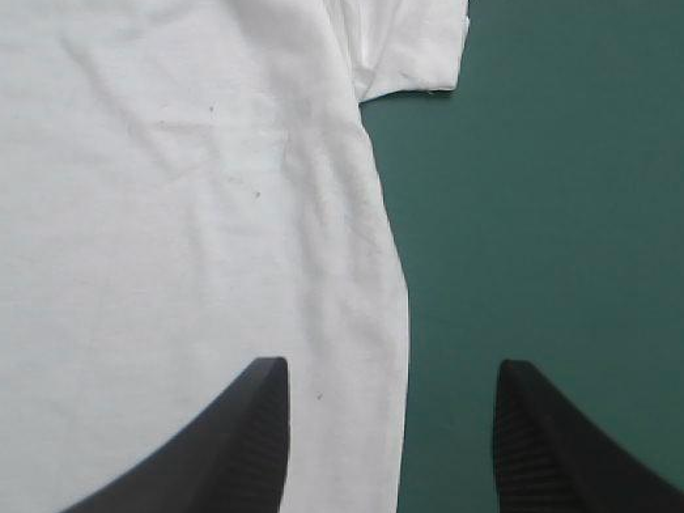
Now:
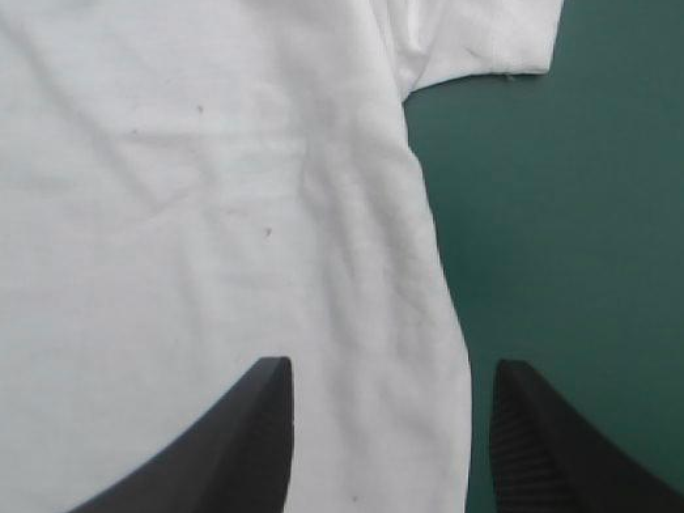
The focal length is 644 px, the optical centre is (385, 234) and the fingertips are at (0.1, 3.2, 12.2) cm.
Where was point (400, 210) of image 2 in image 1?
[357, 169]
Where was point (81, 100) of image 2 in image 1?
[123, 100]
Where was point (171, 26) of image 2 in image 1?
[194, 54]
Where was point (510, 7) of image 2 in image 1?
[428, 47]
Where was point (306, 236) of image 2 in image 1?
[286, 197]
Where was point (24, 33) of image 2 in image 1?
[85, 55]
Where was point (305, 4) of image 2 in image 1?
[290, 39]
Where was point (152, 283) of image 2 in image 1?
[167, 231]
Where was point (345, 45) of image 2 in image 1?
[318, 61]
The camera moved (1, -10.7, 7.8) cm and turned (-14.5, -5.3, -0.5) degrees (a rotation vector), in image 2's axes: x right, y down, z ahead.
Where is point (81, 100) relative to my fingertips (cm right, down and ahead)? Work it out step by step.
Match in image 1: (123, 100)
Lens distortion: small
Without the rotation = (123, 100) rotated by (14.5, 5.3, 0.5) degrees = (172, -78)
Shift in y = -78 − 100 = -178 px
Pixels from centre = -78 − 234 = -312 px
Depth = (focal length × move down − pixels from centre × move ahead) ÷ shift = (644 × (-10.7) − (-312) × 7.8) ÷ (-178) = (-6890.8 − (-2433.6)) ÷ (-178) = -4457.2 ÷ (-178) = 25.0 cm
Right of the camera = (x − centre x) × depth ÷ focal length = (81 − 385) × 25.0 ÷ 644 = -11.8 cm
Down from the camera = (y − centre y) × depth ÷ focal length = (100 − 234) × 25.0 ÷ 644 = -5.2 cm
Offset = (right, down, depth) − fingertips = (-11.8, -5.2, 25.0) − (0.1, 3.2, 12.2) = (-11.9, -8.4, 12.8) cm
If I closed now, would that point be between the fingertips? no
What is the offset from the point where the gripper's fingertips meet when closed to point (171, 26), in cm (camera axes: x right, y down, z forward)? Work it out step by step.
Match in image 1: (194, 54)
Lens distortion: small
Without the rotation = (194, 54) rotated by (14.5, 5.3, 0.5) degrees = (243, -134)
Shift in y = -134 − 26 = -160 px
Pixels from centre = -134 − 234 = -368 px
Depth = (focal length × move down − pixels from centre × move ahead) ÷ shift = (644 × (-10.7) − (-368) × 7.8) ÷ (-160) = (-6890.8 − (-2870.4)) ÷ (-160) = -4020.4 ÷ (-160) = 25.1 cm
Right of the camera ≈ -8.2 cm
Down from the camera ≈ -8.0 cm
Offset = (right, down, depth) − fingertips = (-8.2, -8.0, 25.1) − (0.1, 3.2, 12.2) = (-8.3, -11.2, 12.9) cm
If I closed now, would that point be between the fingertips? no
